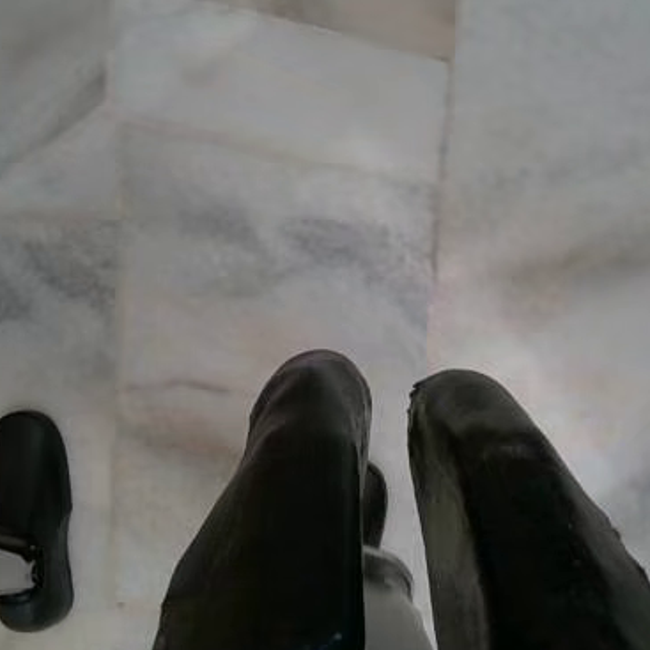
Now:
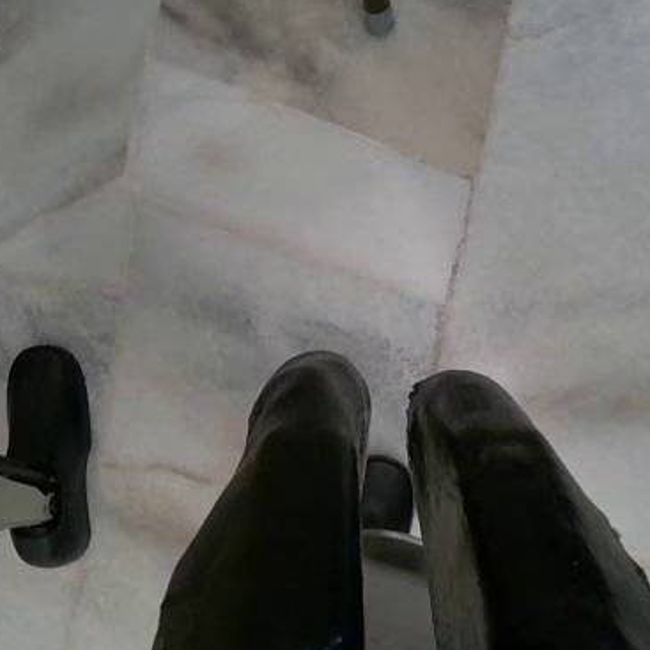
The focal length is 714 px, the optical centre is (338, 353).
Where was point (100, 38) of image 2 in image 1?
out of view
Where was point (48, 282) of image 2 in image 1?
[45, 216]
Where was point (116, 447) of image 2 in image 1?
[132, 370]
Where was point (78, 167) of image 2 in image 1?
[60, 99]
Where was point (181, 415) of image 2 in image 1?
[193, 329]
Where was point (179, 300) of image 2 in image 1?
[176, 216]
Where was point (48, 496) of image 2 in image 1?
moved
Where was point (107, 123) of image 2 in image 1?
[82, 52]
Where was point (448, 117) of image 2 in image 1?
[417, 2]
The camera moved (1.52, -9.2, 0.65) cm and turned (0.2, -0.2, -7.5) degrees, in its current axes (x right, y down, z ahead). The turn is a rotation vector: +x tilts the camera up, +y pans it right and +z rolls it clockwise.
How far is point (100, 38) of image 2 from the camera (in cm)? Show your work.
Match in image 1: out of view, so can't triangulate
Depth by eye ~ 64.4 cm
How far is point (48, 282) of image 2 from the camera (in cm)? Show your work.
Match in image 1: (45, 216)
Lens distortion: small
Corrected for the turn = (45, 216) rotated by (-0.2, 0.2, 7.5) degrees = (68, 182)
Shift in y = 182 - 282 = -100 px
Pixels from centre = 182 - 353 = -171 px
Depth = (focal length * move down - pixels from centre * move ahead) / shift = (714 * (-9.2) - (-171) * 0.65) / (-100) = (-6568.8 - (-111.15)) / (-100) = -6457.65 / (-100) = 64.6 cm
